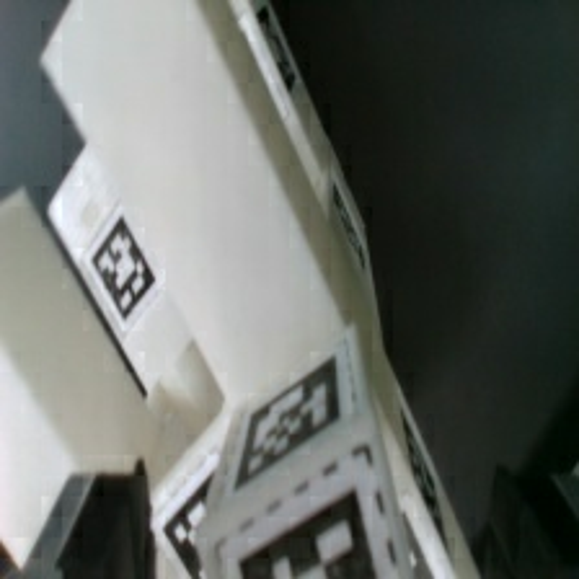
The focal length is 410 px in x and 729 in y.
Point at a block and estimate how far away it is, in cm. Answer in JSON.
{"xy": [303, 487], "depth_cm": 6.1}
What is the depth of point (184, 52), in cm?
8.1
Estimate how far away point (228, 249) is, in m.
0.09
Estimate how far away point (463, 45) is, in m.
0.17
